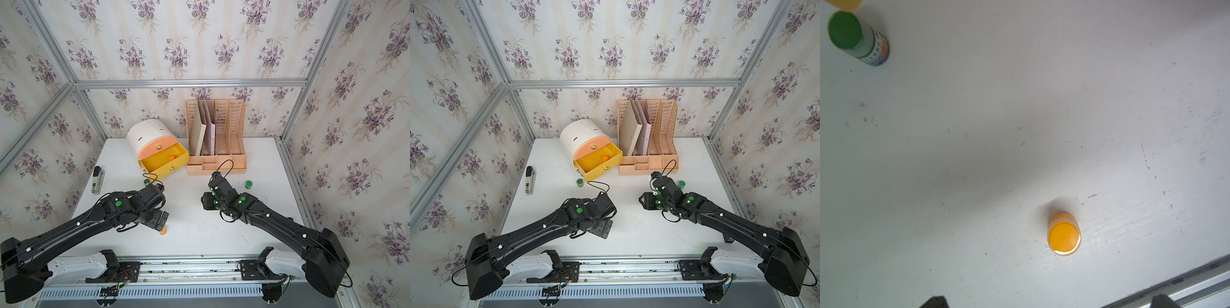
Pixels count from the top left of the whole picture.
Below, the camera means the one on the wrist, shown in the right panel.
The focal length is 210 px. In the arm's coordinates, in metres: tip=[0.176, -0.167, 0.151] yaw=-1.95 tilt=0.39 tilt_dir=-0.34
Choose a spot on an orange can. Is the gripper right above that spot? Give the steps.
Orange can: at (1063, 234)
Where the gripper would land: (1052, 231)
Offset right in the picture ~ 0.012 m
Offset up in the picture ~ -0.003 m
Picture right, in the arm's axes = (cos(yaw), sin(yaw)) = (cos(-1.95), sin(-1.95)) = (-0.370, -0.929)
Picture up, in the arm's axes = (-sin(yaw), cos(yaw)) = (0.929, -0.370)
Move = offset right * picture right + offset up * picture up = 0.012 * (-0.370, -0.929) + (-0.003) * (0.929, -0.370) = (-0.007, -0.010) m
Goal = tip + move = (0.176, -0.167) + (-0.007, -0.010) = (0.169, -0.177) m
Length of the move = sqrt((-0.007)**2 + (-0.010)**2) = 0.012 m
Lined up (within 0.02 m)? 0.012 < 0.02, so yes
